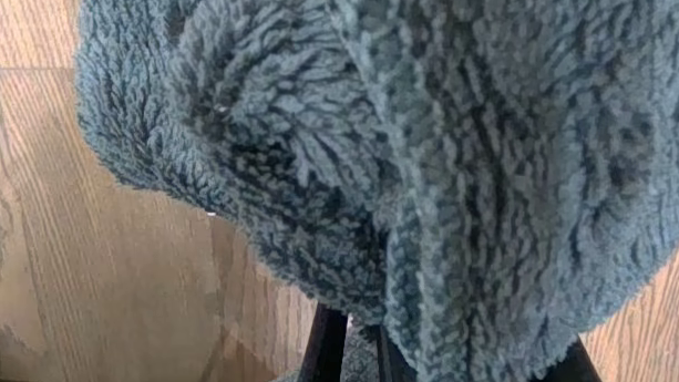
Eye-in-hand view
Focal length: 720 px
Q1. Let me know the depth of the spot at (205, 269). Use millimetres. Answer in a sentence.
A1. The estimated depth of the spot at (205, 269) from the camera is 491 mm.

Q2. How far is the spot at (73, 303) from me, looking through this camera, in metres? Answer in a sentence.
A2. In camera coordinates, the spot at (73, 303) has a depth of 0.508 m.

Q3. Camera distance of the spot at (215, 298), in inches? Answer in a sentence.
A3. From where the picture was taken, the spot at (215, 298) is about 19.6 in away.

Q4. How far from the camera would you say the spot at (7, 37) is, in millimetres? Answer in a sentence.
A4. From the lens, the spot at (7, 37) is about 440 mm away.

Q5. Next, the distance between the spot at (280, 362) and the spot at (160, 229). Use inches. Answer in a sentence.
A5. The estimated distance from the spot at (160, 229) to the spot at (280, 362) is 5.1 in.

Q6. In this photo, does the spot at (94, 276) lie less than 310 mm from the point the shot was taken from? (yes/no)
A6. no

